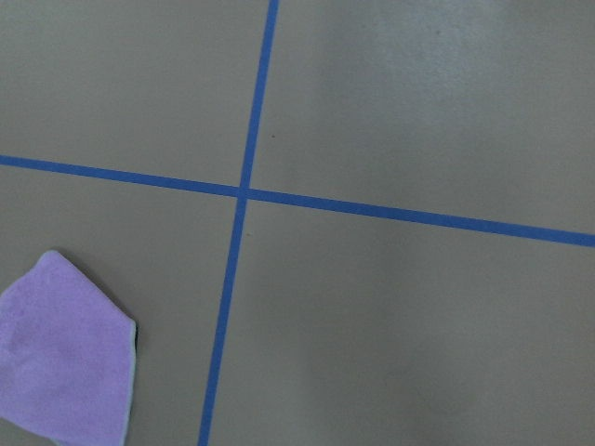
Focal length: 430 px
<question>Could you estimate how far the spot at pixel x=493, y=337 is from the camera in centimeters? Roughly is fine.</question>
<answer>approximately 35 cm</answer>
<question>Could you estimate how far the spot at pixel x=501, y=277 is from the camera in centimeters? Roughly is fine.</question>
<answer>approximately 35 cm</answer>
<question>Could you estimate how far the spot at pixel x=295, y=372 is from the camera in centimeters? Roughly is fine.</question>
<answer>approximately 38 cm</answer>
